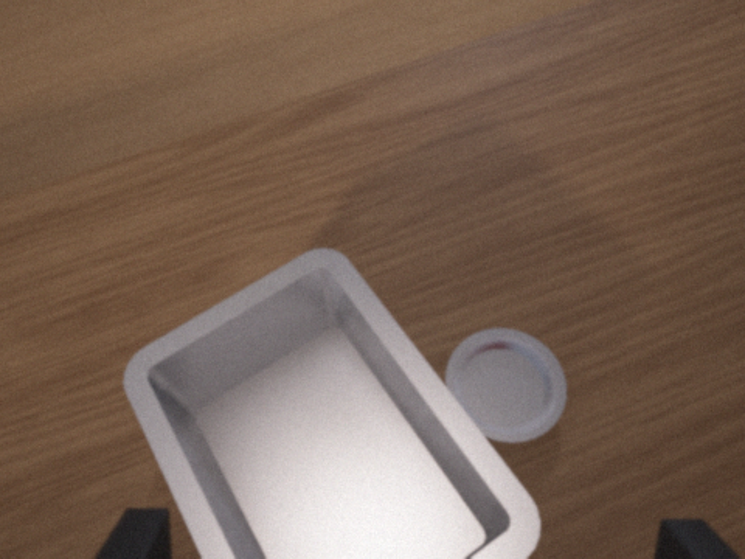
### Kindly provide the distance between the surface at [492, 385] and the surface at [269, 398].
9.8 centimeters.

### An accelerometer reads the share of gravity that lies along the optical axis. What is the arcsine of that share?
62°.

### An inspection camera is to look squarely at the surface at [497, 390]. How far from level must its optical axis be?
90°.

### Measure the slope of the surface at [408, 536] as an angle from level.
0°.

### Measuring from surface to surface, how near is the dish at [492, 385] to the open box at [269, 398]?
1.1 centimeters.

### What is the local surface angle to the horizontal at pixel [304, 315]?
90°.

